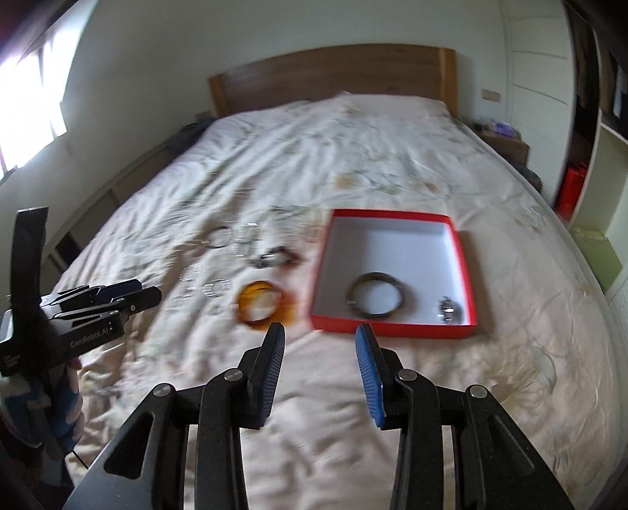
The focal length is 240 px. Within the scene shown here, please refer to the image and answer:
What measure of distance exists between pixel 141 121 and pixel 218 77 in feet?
2.32

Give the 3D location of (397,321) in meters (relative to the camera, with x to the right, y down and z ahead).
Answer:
(0.098, 0.069, 0.293)

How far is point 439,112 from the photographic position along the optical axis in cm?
102.2

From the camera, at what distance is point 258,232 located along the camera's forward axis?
470 mm

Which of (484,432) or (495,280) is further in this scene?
(495,280)

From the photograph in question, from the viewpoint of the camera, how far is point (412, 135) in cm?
81.0

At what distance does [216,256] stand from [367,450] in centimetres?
40.9

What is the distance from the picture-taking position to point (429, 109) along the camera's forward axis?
1026mm

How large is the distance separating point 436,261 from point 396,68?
1.64 metres

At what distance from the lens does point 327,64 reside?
4.115 ft

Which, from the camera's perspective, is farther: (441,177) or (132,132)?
(132,132)

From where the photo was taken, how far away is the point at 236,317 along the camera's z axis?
0.34m

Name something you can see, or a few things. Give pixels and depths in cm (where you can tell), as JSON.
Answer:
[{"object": "dark beaded bracelet", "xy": [273, 257]}, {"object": "red box", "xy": [463, 275], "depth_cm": 28.3}, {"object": "thin dark ring", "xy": [220, 237]}, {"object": "bed", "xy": [432, 157], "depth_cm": 63.4}, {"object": "nightstand", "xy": [506, 143], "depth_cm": 109.8}, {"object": "dark bangle", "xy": [375, 296]}]

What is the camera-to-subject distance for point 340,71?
127.8 centimetres

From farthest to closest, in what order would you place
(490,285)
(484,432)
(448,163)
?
(448,163)
(490,285)
(484,432)

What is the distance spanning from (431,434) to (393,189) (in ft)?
1.72

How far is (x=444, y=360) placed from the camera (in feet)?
0.80

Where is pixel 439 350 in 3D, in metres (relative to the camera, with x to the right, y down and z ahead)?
(0.144, 0.100, 0.254)
